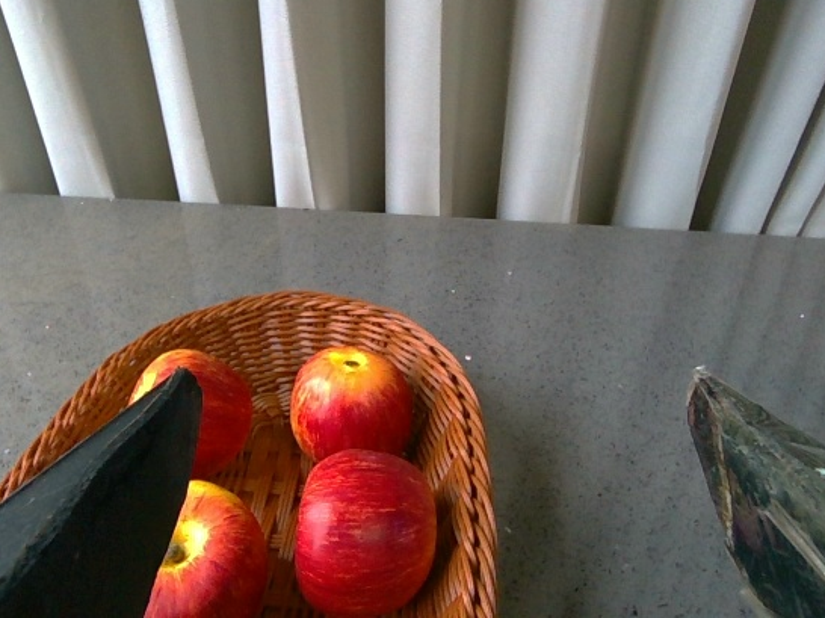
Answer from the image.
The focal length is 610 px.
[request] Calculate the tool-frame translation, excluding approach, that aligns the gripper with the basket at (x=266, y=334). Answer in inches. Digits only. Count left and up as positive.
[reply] 3.6, -7.4
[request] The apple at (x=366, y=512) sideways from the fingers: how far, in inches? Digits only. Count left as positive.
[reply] 0.7
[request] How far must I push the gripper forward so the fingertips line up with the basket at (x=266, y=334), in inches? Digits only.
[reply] 10.7
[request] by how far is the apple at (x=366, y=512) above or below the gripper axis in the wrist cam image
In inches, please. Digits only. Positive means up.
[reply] -5.9
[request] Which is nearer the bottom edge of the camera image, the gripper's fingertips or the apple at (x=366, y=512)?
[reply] the apple at (x=366, y=512)
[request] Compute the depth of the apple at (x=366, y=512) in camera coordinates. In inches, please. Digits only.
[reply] 10.1
